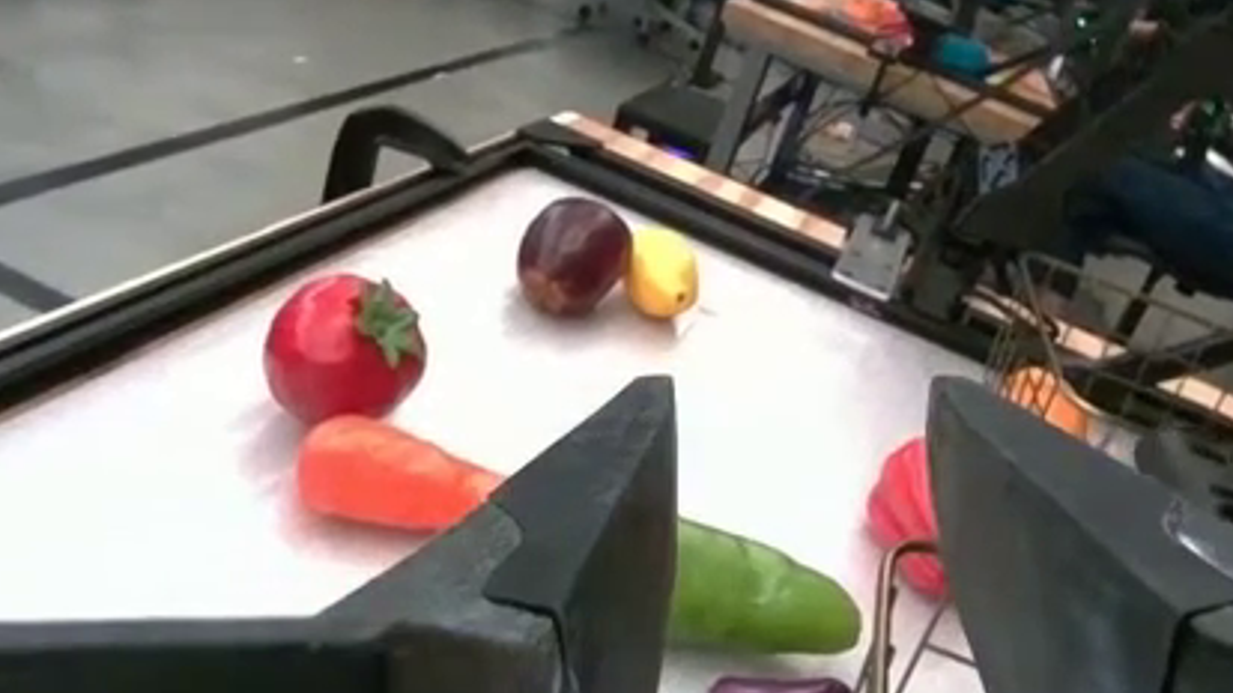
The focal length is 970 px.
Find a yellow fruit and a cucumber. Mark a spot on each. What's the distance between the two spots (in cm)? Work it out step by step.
Yellow fruit: pixel (661, 276), depth ≈ 63.6 cm
Cucumber: pixel (753, 604), depth ≈ 38.2 cm
Difference across the image ≈ 13.5 cm
Depth difference = 63.6 - 38.2 = 25.4 cm
Distance = √(difference across the image² + depth difference²) = √(13.5² + 25.4²) = 28.8 cm
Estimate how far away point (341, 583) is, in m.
0.371
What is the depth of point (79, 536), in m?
0.349
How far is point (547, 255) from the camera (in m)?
0.595
